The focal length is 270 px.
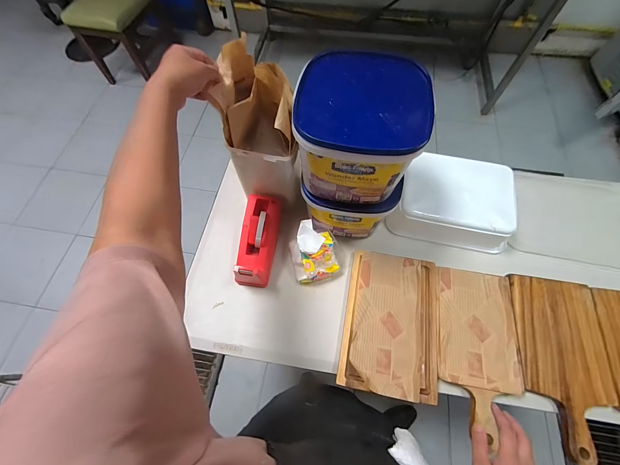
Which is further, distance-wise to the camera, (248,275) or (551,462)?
(551,462)

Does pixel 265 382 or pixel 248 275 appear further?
pixel 265 382

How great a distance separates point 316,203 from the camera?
0.582 metres

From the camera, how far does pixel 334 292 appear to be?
0.653m

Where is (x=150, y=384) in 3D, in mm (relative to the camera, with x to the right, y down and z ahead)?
(-101, 97, 172)

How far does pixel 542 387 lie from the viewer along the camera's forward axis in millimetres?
545

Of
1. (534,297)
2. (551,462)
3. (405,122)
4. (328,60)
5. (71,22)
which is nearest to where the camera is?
(405,122)

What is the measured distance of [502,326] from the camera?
1.947 ft

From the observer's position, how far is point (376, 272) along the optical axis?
651mm

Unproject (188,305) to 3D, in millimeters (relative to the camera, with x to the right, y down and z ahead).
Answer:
(-289, 173, 642)

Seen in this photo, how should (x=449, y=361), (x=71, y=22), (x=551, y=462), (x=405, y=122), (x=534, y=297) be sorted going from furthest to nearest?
1. (x=71, y=22)
2. (x=551, y=462)
3. (x=534, y=297)
4. (x=449, y=361)
5. (x=405, y=122)

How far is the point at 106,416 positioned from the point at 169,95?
34.0cm

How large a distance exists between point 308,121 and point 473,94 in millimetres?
2339

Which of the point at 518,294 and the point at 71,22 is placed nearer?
the point at 518,294

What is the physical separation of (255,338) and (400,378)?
1.042 feet

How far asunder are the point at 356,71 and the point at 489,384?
2.122 feet

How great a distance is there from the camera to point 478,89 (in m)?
2.177

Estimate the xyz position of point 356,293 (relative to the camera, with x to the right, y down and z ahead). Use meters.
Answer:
(0.108, 0.141, 0.630)

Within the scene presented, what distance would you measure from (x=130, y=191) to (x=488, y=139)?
225.0 centimetres

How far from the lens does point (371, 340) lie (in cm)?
58.3

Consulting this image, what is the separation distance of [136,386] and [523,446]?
530 millimetres

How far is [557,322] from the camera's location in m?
0.599

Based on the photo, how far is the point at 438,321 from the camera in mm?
599
